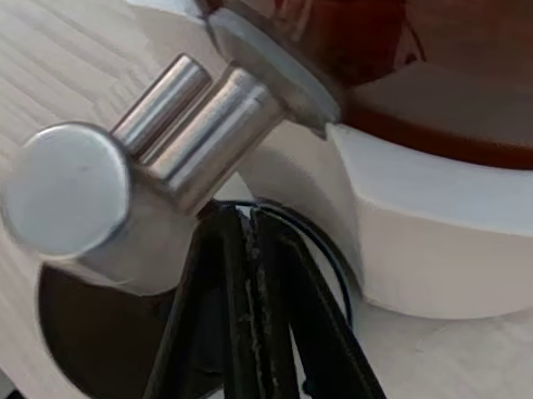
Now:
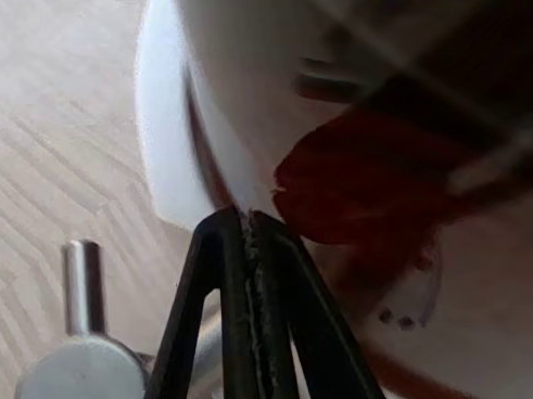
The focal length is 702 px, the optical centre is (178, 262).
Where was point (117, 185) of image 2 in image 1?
[137, 45]
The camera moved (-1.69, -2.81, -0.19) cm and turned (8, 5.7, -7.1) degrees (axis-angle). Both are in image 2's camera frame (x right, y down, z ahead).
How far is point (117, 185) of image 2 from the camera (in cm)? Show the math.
Match in image 1: (137, 45)
Lens distortion: small
With the camera's turn undone = (137, 45) rotated by (-8, -5.7, 7.1) degrees = (90, 139)
Parallax in y = 139 - 185 = -46 px
Pixels from centre = 139 - 262 = -123 px
Depth = (focal length * move down - pixels from centre * move ahead) / parallax = (702 * (-2.81) - (-123) * (-0.19)) / (-46) = (-1972.62 - 23.37) / (-46) = -1995.99 / (-46) = 43.4 cm
